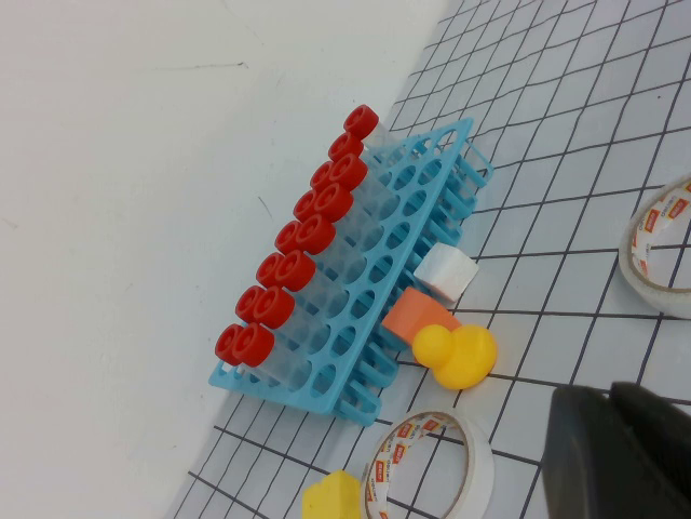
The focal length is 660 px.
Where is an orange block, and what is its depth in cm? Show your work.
Location: (416, 310)
Endpoints: (407, 342), (436, 301)
Size in the image = √((436 - 407)² + (342 - 301)²) = 50 px
Real size ≈ 3.5 cm
Depth = focal length · real size / size in the image = 660 · 3.5 / 50 = 46.2 cm
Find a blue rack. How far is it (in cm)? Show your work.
Location: (435, 184)
Endpoints: (286, 405), (478, 152)
Size in the image = √((478 - 286)² + (405 - 152)²) = 318 px
Real size ≈ 27.2 cm
Depth = focal length · real size / size in the image = 660 · 27.2 / 318 = 56.5 cm
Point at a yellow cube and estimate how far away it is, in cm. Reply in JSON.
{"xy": [332, 497], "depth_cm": 41.1}
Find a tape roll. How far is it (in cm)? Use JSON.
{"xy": [471, 500], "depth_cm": 36.0}
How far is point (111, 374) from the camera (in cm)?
60.6
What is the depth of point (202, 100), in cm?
66.8
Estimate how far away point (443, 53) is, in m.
0.809
